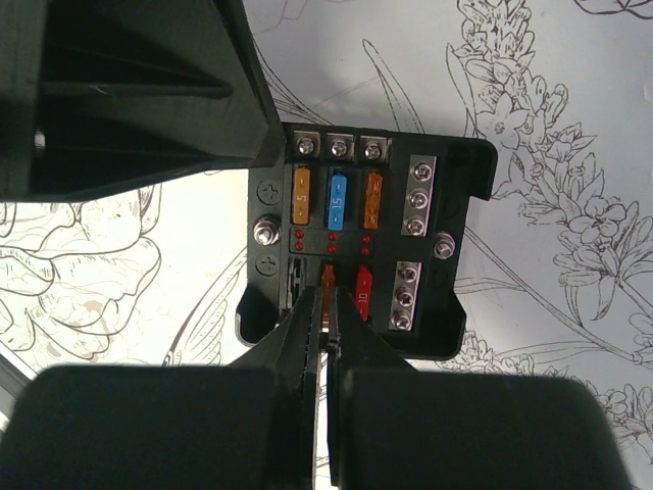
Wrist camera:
Query: Report the depth value at the spot at <425, 191>. Answer in m.
Result: 0.146 metres.
Query: Report the depth value at the spot at <89, 173>. Answer in m.
Result: 0.085 metres.
Query: Report the depth value at the spot at <149, 95>. Answer in m.
Result: 0.088 metres.
Query: Report the depth value at the spot at <66, 193>. Answer in m.
Result: 0.079 metres.
Query: Report the depth value at the spot at <588, 293>. Answer in m.
Result: 0.183 metres.
Query: Report the depth value at the spot at <580, 162>. Answer in m.
Result: 0.166 metres.
Query: What's the camera depth reading for the spot at <428, 61>? Answer in m.
Result: 0.155 metres.
